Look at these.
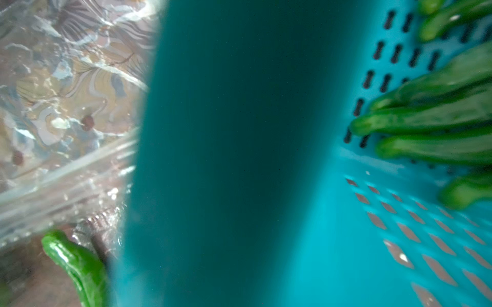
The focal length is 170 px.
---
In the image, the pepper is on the left.
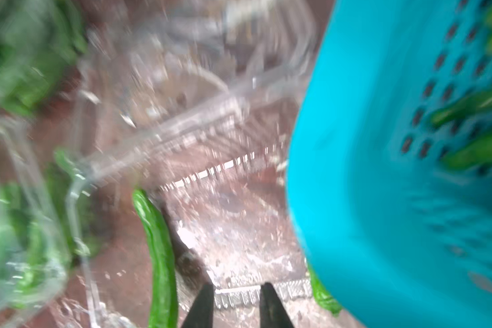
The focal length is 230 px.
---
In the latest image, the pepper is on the left.
